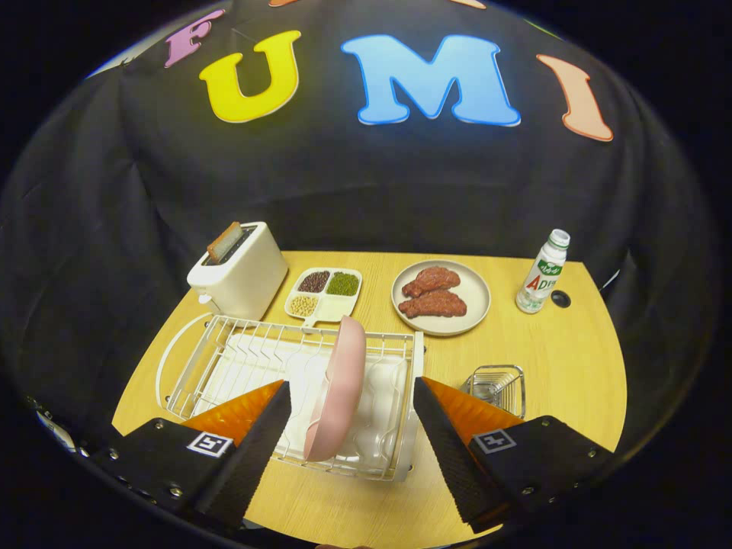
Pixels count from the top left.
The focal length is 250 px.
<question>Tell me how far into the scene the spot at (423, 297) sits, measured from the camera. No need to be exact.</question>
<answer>I'd say 0.49 m.</answer>
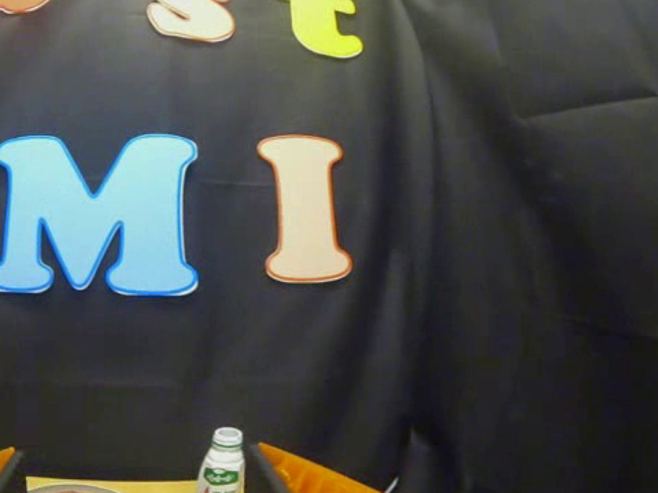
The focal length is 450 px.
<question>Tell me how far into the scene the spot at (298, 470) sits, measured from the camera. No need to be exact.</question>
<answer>I'd say 0.12 m.</answer>
